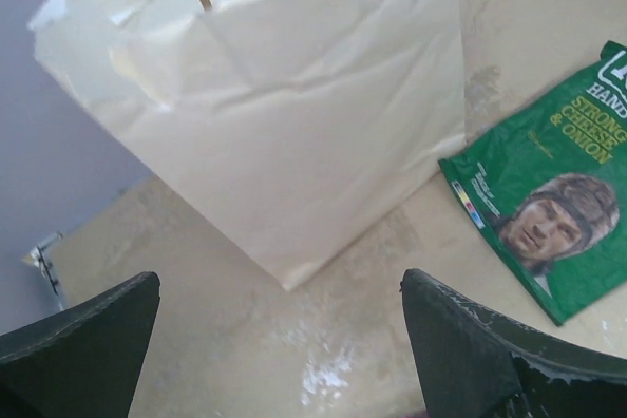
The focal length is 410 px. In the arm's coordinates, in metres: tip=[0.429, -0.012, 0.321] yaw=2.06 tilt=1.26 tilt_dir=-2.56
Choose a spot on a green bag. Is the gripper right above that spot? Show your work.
Green bag: at (544, 184)
Going straight down, the gripper lands at: (365, 352)
Offset right in the picture ≈ 0.198 m
Offset up in the picture ≈ 0.161 m
Picture right, in the arm's axes = (cos(yaw), sin(yaw)) = (cos(2.06), sin(2.06)) = (-0.470, 0.883)
Picture up, in the arm's axes = (-sin(yaw), cos(yaw)) = (-0.883, -0.470)
Move = offset right · picture right + offset up · picture up = 0.198 · (-0.470, 0.883) + 0.161 · (-0.883, -0.470) = (-0.235, 0.099) m
Goal = tip + move = (0.429, -0.012) + (-0.235, 0.099) = (0.194, 0.087) m
Distance to move = √((-0.235)² + 0.099²) = 0.255 m
Lined up (within 0.02 m)? 0.255 ≥ 0.02, so no
